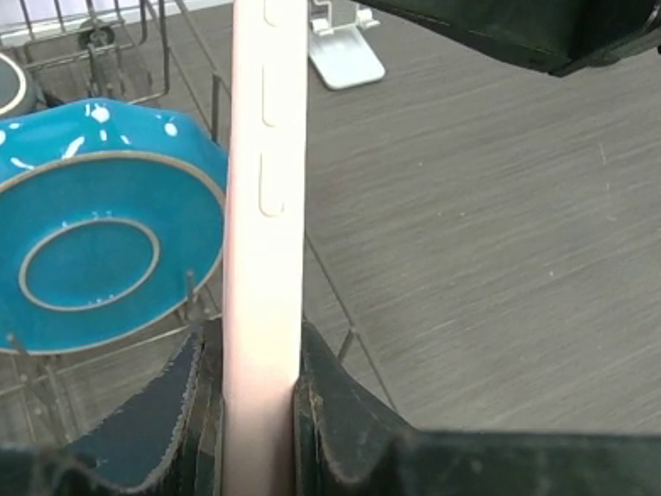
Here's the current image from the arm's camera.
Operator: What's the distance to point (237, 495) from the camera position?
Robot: 3.8 in.
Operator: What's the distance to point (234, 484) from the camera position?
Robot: 3.8 in.
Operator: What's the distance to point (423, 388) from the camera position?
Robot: 20.2 in.
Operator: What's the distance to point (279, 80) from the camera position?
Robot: 4.1 in.
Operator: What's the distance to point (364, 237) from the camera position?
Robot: 22.8 in.
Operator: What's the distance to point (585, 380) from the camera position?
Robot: 21.4 in.
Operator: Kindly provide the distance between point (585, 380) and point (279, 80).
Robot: 19.8 in.
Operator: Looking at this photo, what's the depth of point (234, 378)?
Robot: 3.9 in.
